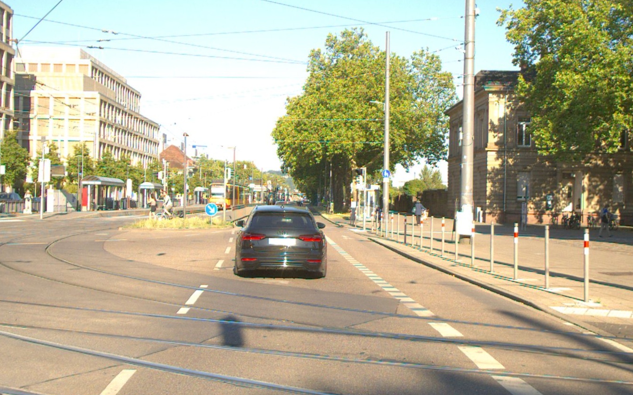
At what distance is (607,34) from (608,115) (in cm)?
584

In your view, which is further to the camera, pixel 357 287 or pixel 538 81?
pixel 538 81

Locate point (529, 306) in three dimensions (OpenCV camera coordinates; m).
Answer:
(3.24, 1.58, 11.57)

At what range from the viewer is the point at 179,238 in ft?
98.9

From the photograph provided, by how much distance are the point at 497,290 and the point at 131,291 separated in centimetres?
647

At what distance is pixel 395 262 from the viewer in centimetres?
2087

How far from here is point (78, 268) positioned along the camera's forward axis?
16.5m

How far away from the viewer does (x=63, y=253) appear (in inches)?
825

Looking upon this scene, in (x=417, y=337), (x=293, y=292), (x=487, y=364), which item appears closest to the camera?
(x=487, y=364)

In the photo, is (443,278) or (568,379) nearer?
(568,379)

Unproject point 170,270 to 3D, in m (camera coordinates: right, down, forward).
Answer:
(-3.14, 1.49, 16.34)

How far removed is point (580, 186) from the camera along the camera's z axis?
190 feet

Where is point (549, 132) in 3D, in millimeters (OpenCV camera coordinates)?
(14755, -3909, 48034)

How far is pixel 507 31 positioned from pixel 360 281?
142 ft

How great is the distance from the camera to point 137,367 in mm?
6876

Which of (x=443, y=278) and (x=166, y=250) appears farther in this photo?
(x=166, y=250)

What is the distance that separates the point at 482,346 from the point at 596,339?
152 centimetres

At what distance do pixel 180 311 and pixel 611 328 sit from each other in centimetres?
555

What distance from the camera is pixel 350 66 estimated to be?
7373 cm

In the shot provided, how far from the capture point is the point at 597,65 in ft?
154

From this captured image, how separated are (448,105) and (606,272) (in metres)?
60.9

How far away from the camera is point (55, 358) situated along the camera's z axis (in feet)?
23.2

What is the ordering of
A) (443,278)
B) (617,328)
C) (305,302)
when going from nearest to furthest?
(617,328), (305,302), (443,278)
